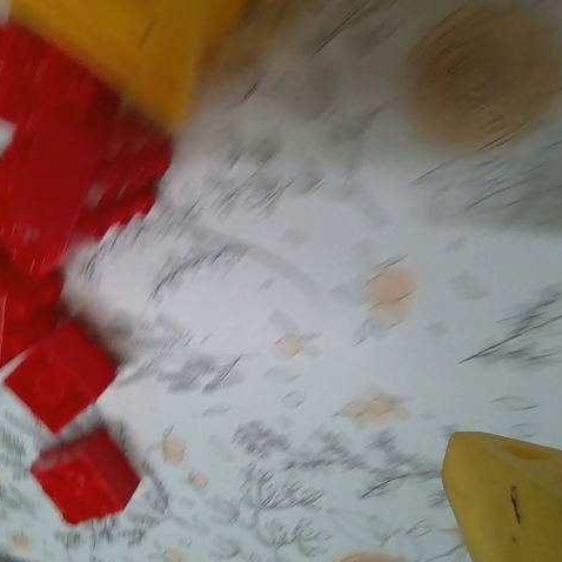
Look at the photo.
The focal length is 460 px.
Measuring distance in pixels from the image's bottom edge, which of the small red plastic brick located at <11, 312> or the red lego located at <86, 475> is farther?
The small red plastic brick
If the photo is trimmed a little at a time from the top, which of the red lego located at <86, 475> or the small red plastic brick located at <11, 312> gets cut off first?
The small red plastic brick
